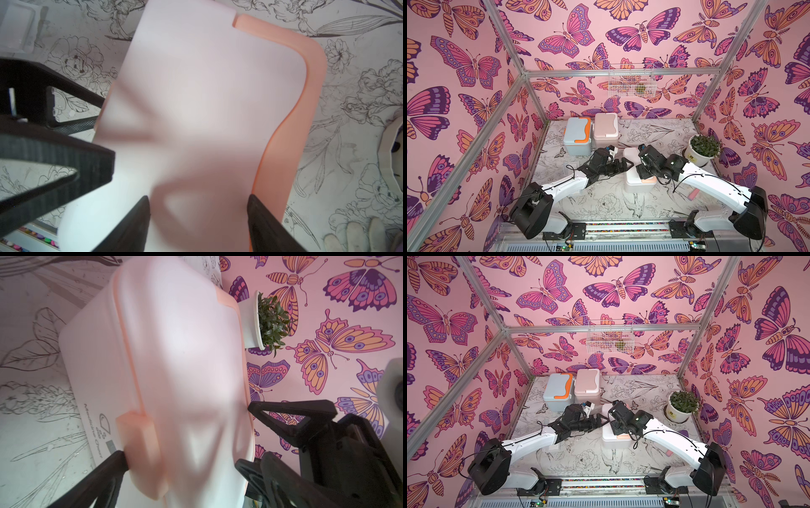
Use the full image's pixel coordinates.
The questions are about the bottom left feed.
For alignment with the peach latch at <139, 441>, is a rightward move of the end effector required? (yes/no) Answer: no
